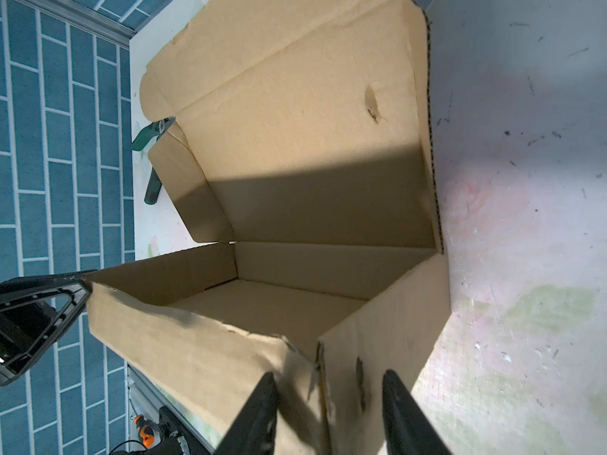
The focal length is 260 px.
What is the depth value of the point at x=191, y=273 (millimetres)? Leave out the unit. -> 295
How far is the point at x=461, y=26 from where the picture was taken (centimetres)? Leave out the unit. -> 18.9
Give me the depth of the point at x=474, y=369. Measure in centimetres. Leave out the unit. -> 18.6
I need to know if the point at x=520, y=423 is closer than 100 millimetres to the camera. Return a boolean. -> False
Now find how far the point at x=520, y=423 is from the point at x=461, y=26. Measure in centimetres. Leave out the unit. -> 27.8
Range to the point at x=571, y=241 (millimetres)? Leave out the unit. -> 150
